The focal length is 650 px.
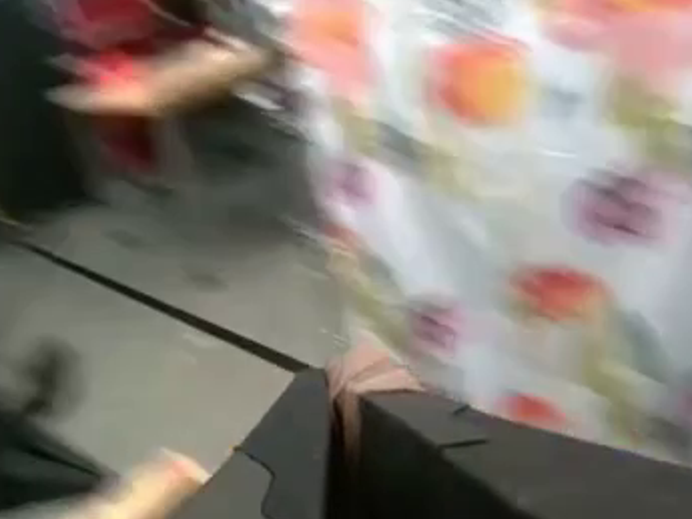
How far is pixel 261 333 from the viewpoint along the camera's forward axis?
2953 millimetres

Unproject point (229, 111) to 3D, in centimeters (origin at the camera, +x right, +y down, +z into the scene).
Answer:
(-77.8, -97.7, 424.1)

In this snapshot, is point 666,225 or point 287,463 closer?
point 287,463

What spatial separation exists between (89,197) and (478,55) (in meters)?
4.50

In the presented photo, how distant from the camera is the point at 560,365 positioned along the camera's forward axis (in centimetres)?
140.6

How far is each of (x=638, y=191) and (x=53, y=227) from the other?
4595 millimetres

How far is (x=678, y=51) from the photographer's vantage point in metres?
0.96

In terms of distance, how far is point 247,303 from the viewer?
322.8 centimetres

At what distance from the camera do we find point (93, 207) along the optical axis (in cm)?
499.5

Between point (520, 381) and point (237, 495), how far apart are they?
1.52m

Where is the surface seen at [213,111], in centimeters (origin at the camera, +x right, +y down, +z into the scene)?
(-90.9, -100.7, 435.3)

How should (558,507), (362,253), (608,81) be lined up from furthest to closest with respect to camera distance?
(362,253), (608,81), (558,507)

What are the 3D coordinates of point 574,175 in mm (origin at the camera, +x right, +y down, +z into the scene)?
(384, -143, 1168)

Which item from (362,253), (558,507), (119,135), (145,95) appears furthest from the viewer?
(119,135)

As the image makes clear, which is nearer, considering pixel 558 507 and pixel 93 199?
pixel 558 507

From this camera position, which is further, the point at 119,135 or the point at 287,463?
the point at 119,135

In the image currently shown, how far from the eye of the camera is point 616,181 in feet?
3.69

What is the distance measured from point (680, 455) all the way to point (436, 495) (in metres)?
1.42

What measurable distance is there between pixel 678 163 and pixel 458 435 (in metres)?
1.10

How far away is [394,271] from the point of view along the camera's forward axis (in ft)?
5.39

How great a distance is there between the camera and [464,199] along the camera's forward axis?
1.37m

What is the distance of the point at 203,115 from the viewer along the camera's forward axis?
442.7cm

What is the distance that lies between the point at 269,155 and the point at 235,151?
37.8 centimetres
